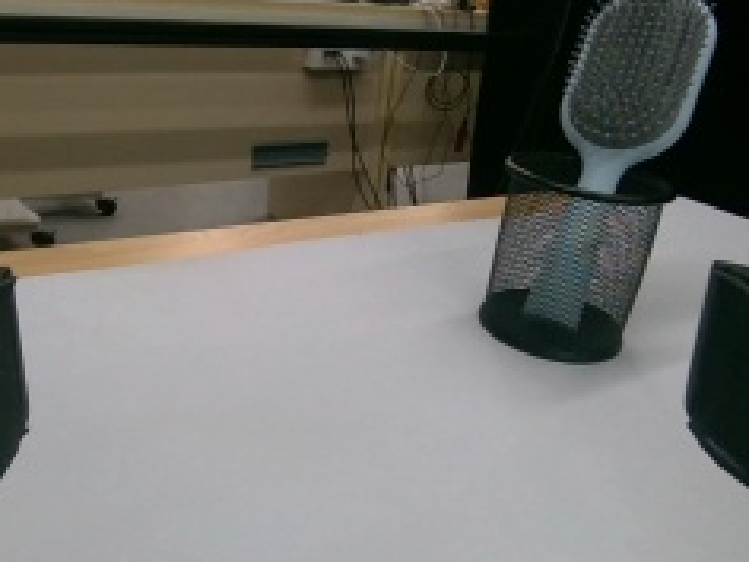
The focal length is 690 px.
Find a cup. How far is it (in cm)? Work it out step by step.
Pixel: (576, 233)
Edge pixels: (550, 356), (587, 192)
Span in pixels = sqrt((587 - 550)^2 + (356 - 192)^2) = 168 px
Actual span: about 9.2 cm
Distance = focal length * actual span / span in pixels = 690 * 9.2 / 168 = 37.8 cm
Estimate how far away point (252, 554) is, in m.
0.232
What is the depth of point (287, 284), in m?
0.439
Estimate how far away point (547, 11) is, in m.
1.451
